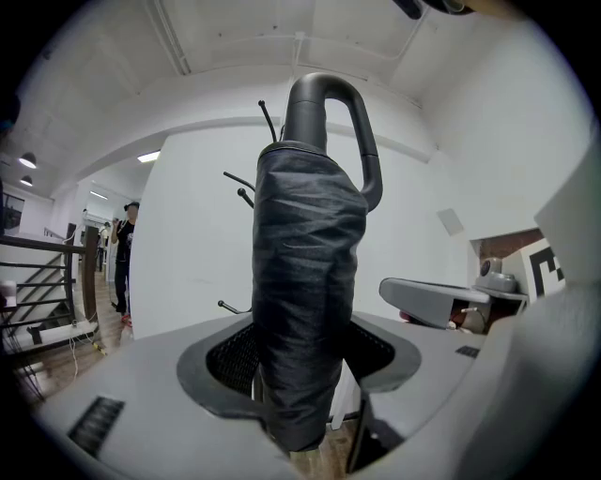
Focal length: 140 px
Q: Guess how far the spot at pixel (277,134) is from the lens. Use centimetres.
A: About 85.8 cm from the camera.
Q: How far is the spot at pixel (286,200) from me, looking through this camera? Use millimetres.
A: Around 71 mm.
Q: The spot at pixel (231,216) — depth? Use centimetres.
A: Maybe 75.8 cm.
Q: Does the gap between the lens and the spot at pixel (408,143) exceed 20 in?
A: yes
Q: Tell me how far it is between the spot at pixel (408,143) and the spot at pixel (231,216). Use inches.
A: roughly 57.5 in
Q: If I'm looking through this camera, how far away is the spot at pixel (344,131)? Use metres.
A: It's 0.893 m away.
